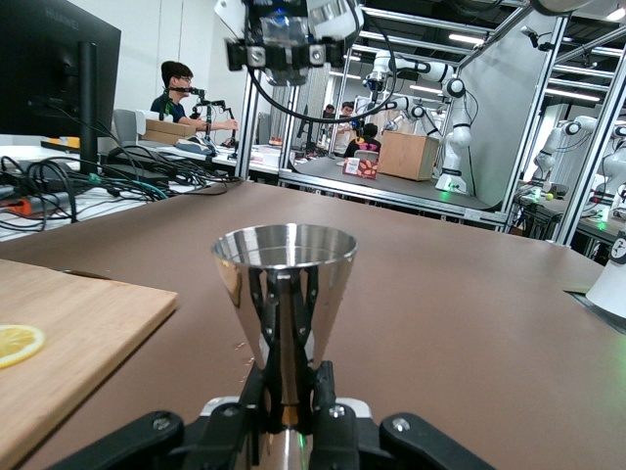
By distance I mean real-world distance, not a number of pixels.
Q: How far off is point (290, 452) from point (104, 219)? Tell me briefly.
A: ~69.6 cm
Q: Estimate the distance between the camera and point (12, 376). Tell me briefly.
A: Around 27.1 cm.
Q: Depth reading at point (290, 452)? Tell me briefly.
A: Looks like 12.6 cm.
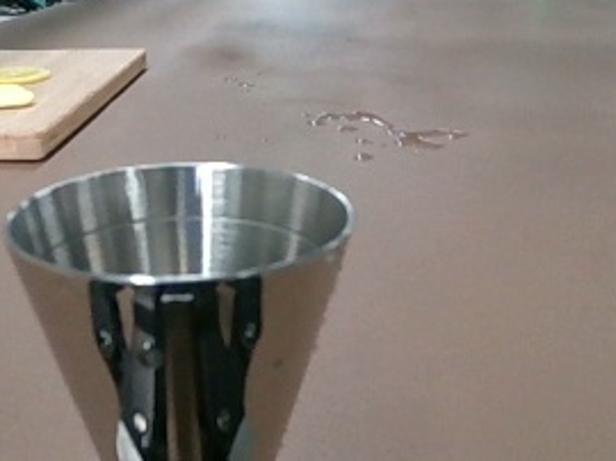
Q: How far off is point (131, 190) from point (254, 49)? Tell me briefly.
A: ~84.5 cm
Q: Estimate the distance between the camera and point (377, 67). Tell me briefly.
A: Around 87.2 cm.
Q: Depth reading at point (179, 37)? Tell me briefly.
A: Looks like 104.3 cm.
